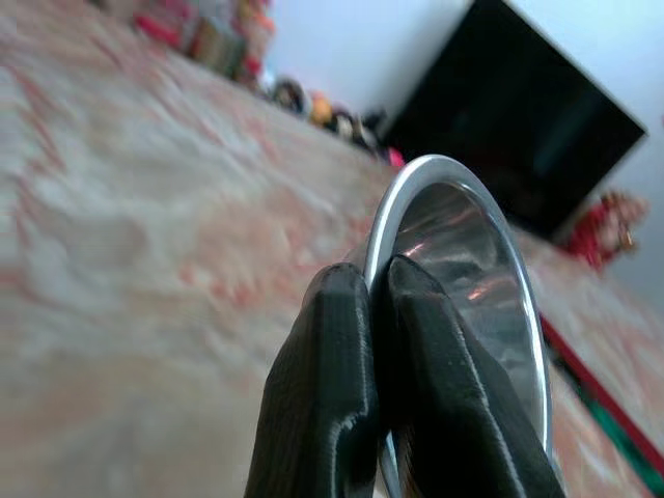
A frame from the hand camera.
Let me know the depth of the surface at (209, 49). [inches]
41.1

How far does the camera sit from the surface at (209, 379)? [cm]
22.9

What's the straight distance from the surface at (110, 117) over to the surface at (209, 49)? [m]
0.741

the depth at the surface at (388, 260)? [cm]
9.5

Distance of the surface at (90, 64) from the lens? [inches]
19.3

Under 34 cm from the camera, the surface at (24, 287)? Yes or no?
Yes.

